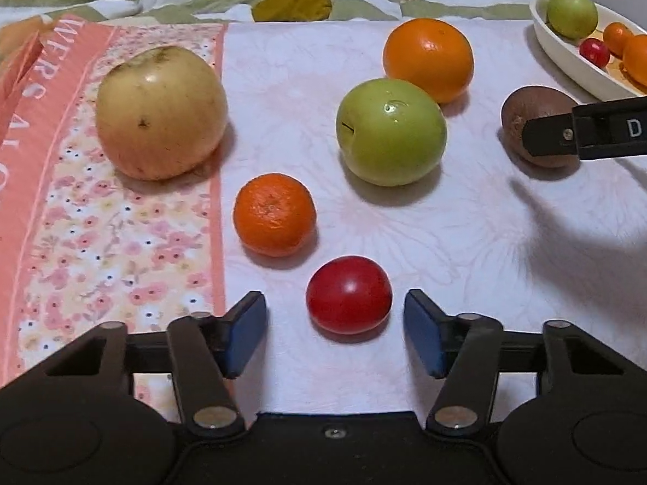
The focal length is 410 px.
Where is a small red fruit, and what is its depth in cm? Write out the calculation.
Location: (349, 294)
Endpoints: (305, 304), (391, 287)
Size in the image = √((391 − 305)² + (304 − 287)²) = 88 px
Actual size ≈ 3.4 cm
Depth = focal length × actual size ÷ size in the image = 410 × 3.4 ÷ 88 = 15.8 cm
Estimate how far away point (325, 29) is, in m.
0.308
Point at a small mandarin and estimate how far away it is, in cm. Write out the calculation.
Location: (273, 215)
Endpoints: (274, 173), (274, 258)
Size in the image = 258 − 173 = 85 px
Actual size ≈ 3.6 cm
Depth = focal length × actual size ÷ size in the image = 410 × 3.6 ÷ 85 = 17.4 cm
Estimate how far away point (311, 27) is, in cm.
31.0
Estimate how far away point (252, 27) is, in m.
0.312
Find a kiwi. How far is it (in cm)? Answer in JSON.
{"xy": [534, 104], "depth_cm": 20.9}
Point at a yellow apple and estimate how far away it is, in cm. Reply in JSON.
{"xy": [161, 114], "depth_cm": 17.2}
